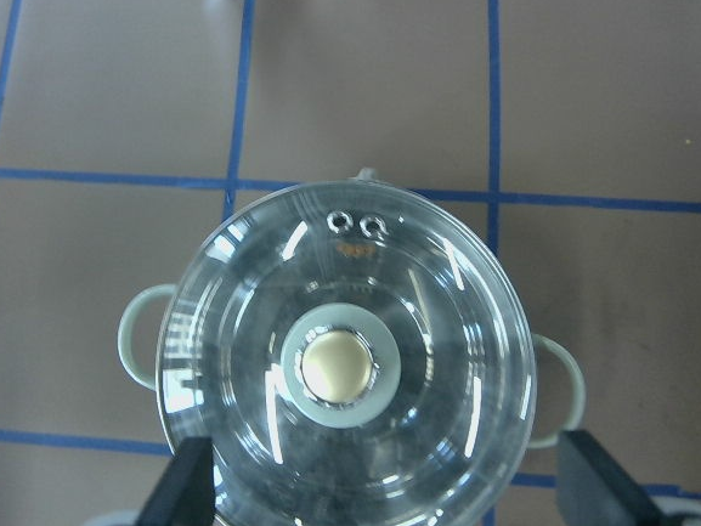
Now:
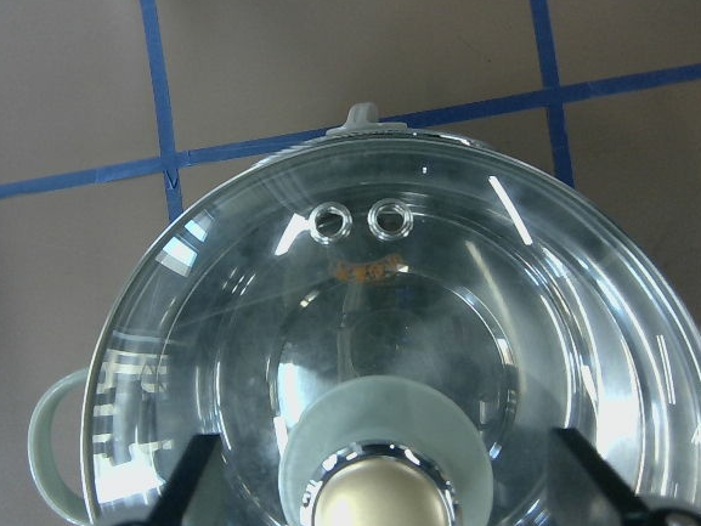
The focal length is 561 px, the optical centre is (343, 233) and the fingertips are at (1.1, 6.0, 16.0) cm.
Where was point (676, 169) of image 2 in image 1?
[564, 261]
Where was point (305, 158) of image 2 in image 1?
[331, 186]
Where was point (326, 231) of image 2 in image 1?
[336, 224]
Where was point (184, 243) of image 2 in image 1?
[248, 219]
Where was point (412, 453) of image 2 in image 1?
[361, 335]
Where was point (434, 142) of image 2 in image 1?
[408, 194]
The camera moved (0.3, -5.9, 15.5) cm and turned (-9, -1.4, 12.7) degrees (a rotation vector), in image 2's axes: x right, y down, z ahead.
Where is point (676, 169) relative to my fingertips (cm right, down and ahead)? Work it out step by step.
In image 1: (564, 261)
Lens distortion: small
Without the rotation = (564, 261) rotated by (9, 1.4, -12.7) degrees = (573, 121)
Disparity in x = 573 - 676 = -103 px
Pixels from centre = 573 - 343 = 230 px
Depth = (focal length * move right - pixels from centre * move ahead) / disparity = (561 * 0.3 - 230 * 15.5) / (-103) = (168.3 - 3565) / (-103) = -3396.7 / (-103) = 33.0 cm
Right of the camera = (x - centre x) * depth / focal length = (676 - 343) * 33.0 / 561 = 19.6 cm
Down from the camera = (y - centre y) * depth / focal length = (169 - 233) * 33.0 / 561 = -3.8 cm
Offset = (right, down, depth) - fingertips = (19.6, -3.8, 33.0) - (1.1, 6.0, 16.0) = (18.5, -9.8, 17.0) cm
Would closing now pinch that exact spot? no
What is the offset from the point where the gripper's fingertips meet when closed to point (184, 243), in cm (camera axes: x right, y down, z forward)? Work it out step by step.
In image 1: (248, 219)
Lens distortion: small
Without the rotation = (248, 219) rotated by (9, 1.4, -12.7) degrees = (250, 151)
Disparity in y = 151 - 243 = -92 px
Pixels from centre = 151 - 233 = -82 px
Depth = (focal length * move down - pixels from centre * move ahead) / disparity = (561 * (-5.9) - (-82) * 15.5) / (-92) = (-3309.9 - (-1271)) / (-92) = -2038.9 / (-92) = 22.2 cm
Right of the camera = (x - centre x) * depth / focal length = (184 - 343) * 22.2 / 561 = -6.3 cm
Down from the camera = (y - centre y) * depth / focal length = (243 - 233) * 22.2 / 561 = 0.4 cm
Offset = (right, down, depth) - fingertips = (-6.3, 0.4, 22.2) - (1.1, 6.0, 16.0) = (-7.4, -5.6, 6.2) cm
Would closing now pinch that exact spot? no
